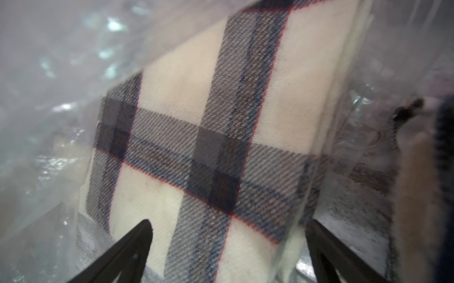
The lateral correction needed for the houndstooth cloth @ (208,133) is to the left.
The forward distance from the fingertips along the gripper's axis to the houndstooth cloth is five centimetres.
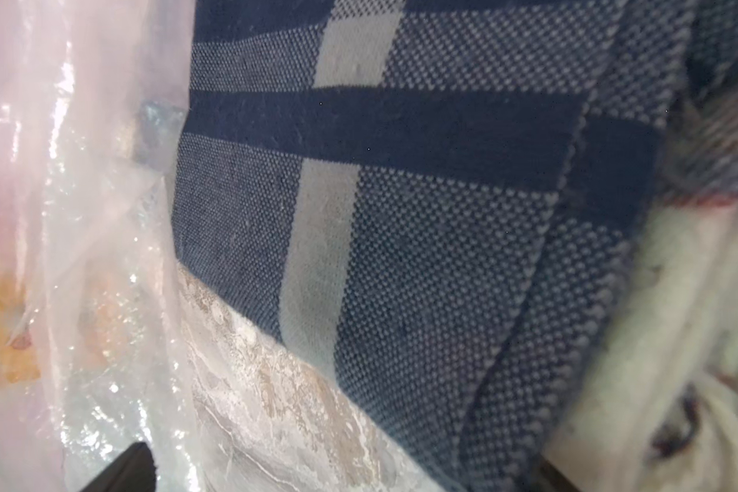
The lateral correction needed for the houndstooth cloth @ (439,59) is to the right.
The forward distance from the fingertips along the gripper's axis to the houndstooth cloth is five centimetres.
